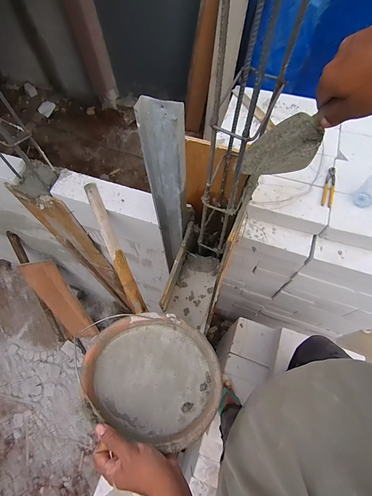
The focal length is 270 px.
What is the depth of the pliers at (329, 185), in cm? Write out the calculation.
Opposite edges: (334, 167), (327, 206)
Physical size across the line of sight ~ 17.7 cm
Size in pixels = sqrt((334 - 327)**2 + (206 - 167)**2) = 40 px
Depth = focal length * physical size / size in pixels = 270 * 17.7 / 40 = 119.5 cm
